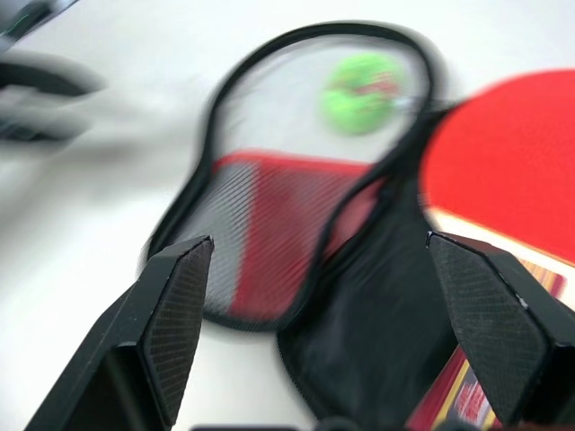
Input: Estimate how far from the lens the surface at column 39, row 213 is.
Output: 11.1 inches
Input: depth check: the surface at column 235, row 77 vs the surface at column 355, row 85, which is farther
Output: the surface at column 235, row 77
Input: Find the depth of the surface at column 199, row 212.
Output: 9.6 inches
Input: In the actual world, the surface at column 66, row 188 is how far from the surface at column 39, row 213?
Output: 1.1 inches
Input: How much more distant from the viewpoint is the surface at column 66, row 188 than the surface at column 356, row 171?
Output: 2.2 inches
